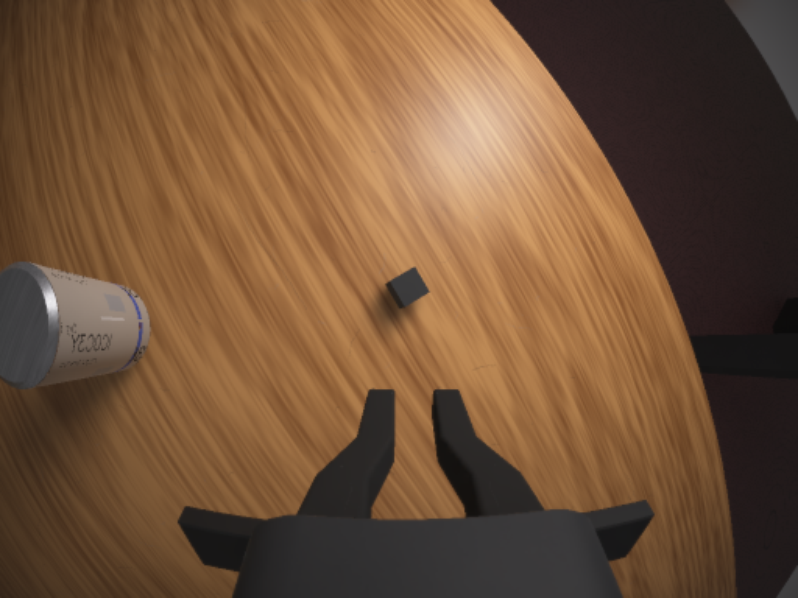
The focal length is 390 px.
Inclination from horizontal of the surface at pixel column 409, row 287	0 degrees
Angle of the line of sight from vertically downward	12 degrees
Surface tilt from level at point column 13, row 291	0 degrees
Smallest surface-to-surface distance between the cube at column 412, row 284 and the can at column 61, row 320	0.181 m
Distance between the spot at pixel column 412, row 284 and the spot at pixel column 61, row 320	0.218 m
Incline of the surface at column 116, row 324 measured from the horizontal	90 degrees
